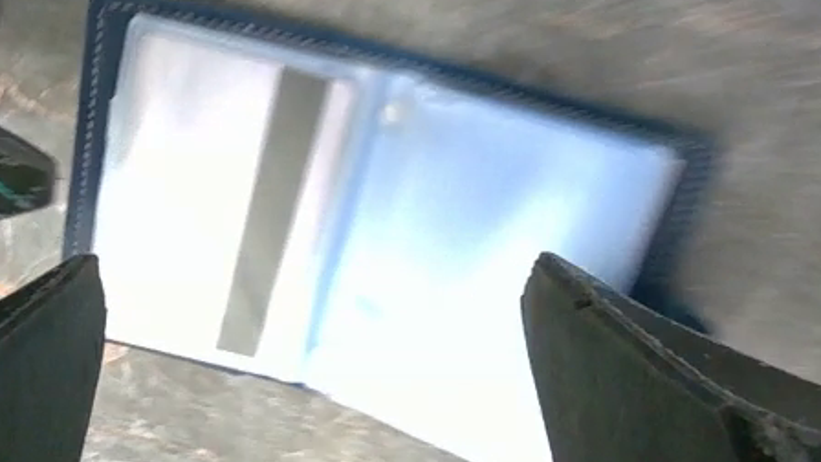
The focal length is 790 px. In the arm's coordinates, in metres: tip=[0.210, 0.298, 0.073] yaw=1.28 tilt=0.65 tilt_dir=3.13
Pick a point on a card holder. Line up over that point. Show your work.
Card holder: at (328, 187)
Spot straight below the gripper: (363, 186)
Offset right in the picture ≈ -0.009 m
Offset up in the picture ≈ -0.001 m
Picture right, in the arm's axes = (cos(yaw), sin(yaw)) = (cos(1.28), sin(1.28)) = (0.287, 0.958)
Picture up, in the arm's axes = (-sin(yaw), cos(yaw)) = (-0.958, 0.287)
Move = offset right × picture right + offset up × picture up = -0.009 × (0.287, 0.958) + (-0.001) × (-0.958, 0.287) = (-0.002, -0.009) m
New position = tip + move = (0.210, 0.298) + (-0.002, -0.009) = (0.208, 0.289) m
Distance to move = √((-0.002)² + (-0.009)²) = 0.009 m
Already lined up (within 0.02 m)? 0.009 < 0.02, so yes
